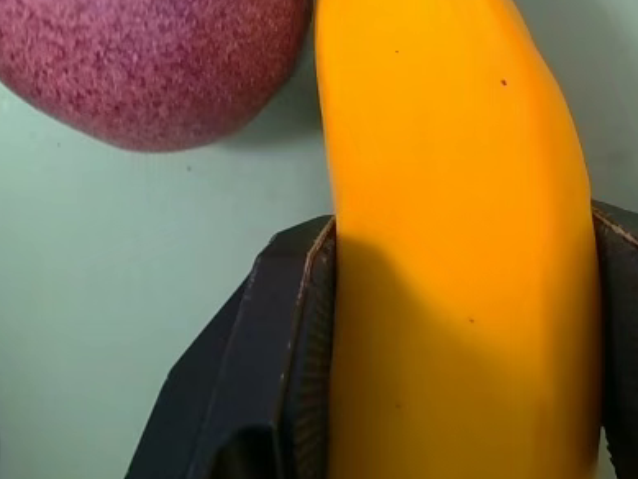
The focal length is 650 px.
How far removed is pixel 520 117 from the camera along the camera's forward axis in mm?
83

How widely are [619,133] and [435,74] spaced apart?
0.033 m

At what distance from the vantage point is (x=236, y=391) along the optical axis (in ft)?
0.215

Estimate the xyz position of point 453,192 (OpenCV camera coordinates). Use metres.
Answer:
(0.017, -0.006, 0.080)

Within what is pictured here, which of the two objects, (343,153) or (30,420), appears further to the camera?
(30,420)

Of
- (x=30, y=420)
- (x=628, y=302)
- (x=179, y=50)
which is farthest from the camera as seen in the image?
(x=30, y=420)

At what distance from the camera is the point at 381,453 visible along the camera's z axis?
0.255 ft

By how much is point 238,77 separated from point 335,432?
0.184 feet

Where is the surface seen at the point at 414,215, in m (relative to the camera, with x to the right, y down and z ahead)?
(0.012, -0.003, 0.082)

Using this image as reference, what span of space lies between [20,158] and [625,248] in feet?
0.438

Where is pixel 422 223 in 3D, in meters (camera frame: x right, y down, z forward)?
(0.013, -0.002, 0.081)

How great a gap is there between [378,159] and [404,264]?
16mm

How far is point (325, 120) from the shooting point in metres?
0.101

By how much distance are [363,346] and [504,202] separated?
0.99 inches

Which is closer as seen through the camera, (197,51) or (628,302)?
(628,302)

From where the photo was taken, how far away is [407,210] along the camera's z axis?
83 mm

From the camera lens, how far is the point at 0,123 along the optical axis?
0.160m

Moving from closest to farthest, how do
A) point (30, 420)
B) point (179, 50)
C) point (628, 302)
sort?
point (628, 302), point (179, 50), point (30, 420)

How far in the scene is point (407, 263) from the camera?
81 mm

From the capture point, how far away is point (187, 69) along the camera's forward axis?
10.0 centimetres

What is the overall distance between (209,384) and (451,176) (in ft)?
0.125

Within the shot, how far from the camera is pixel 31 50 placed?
0.100 meters

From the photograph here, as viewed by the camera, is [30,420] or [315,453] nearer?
[315,453]
